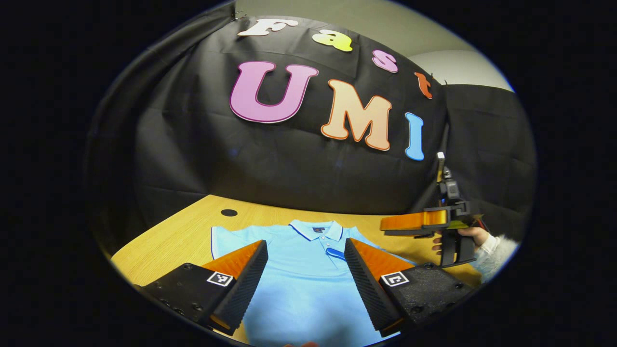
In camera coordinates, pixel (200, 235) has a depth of 25.7 centimetres.
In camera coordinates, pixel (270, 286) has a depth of 17.5 centimetres.
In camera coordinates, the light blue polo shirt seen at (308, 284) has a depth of 18.7 centimetres.
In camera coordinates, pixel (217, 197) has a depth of 51.1 centimetres.
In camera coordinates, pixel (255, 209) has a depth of 48.5 centimetres.
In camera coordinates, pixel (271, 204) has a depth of 56.1 centimetres.
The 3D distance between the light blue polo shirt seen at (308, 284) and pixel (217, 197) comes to 48.7 centimetres.
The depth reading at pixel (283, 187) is 55.8 centimetres.
